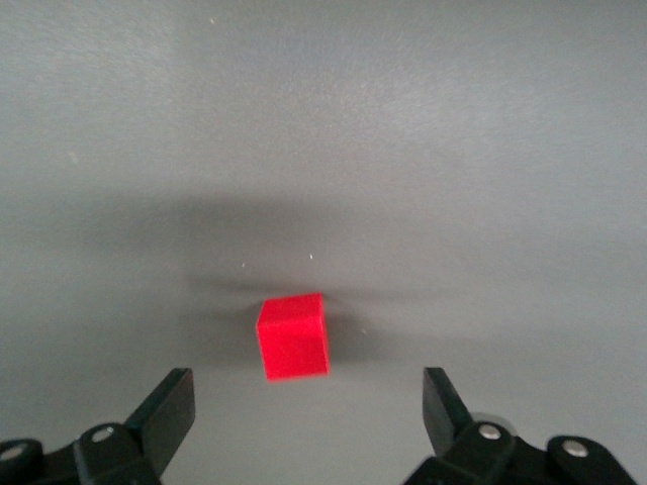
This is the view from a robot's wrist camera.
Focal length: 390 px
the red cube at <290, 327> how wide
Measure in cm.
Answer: 3.5 cm, roughly.
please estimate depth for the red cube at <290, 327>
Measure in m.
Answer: The red cube at <290, 327> sits about 0.200 m away.
